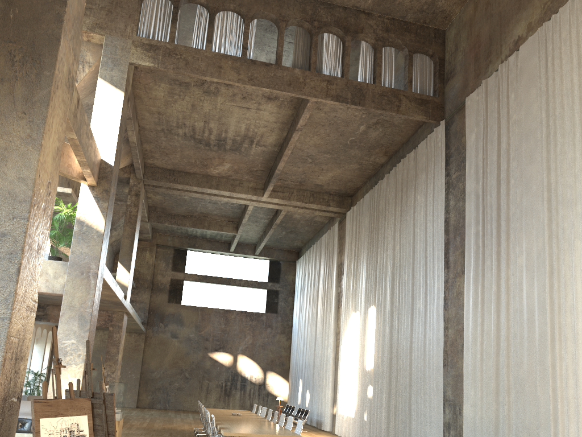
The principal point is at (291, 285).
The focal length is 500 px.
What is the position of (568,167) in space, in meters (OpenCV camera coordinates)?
(4.62, -1.99, 8.33)

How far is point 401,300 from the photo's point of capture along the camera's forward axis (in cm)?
1411

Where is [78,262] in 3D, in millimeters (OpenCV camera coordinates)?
(-4486, -507, 10526)

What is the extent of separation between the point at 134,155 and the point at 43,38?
12.9 meters

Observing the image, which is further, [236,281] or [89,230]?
[236,281]

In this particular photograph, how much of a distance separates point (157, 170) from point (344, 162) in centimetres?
702

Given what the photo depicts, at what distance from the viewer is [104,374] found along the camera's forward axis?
17.1m

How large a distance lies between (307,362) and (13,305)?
2017 centimetres

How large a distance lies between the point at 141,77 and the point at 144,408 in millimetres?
17695

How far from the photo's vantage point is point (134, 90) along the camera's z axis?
13.7 metres

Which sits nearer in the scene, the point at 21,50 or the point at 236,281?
the point at 21,50

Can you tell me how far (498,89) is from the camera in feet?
34.6

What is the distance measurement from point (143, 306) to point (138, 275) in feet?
5.62

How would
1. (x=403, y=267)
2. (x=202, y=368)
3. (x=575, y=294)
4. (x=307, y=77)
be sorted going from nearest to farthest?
(x=575, y=294) → (x=307, y=77) → (x=403, y=267) → (x=202, y=368)

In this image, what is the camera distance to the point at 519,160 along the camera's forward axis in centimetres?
958

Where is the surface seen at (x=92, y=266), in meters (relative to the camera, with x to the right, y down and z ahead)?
(-4.19, -0.41, 10.57)

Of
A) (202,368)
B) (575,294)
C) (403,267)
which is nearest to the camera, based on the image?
(575,294)

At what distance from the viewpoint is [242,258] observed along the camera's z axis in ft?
188

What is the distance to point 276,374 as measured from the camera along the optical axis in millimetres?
27852

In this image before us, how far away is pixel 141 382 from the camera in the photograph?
26.2m

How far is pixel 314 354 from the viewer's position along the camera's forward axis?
888 inches

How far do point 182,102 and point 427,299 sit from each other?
8.68m

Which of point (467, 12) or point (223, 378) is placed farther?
point (223, 378)
